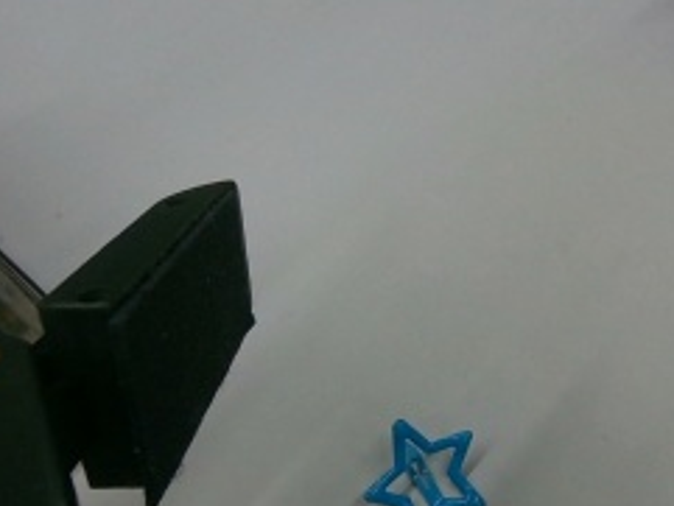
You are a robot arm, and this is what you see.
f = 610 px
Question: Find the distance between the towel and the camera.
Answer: No towel in view, so I can't say.

Question: checking depth order, the surface at (160, 398) or the small blue star-shaped clip nearer the camera?
Answer: The surface at (160, 398)

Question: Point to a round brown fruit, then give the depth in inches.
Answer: I can't spot any round brown fruit.

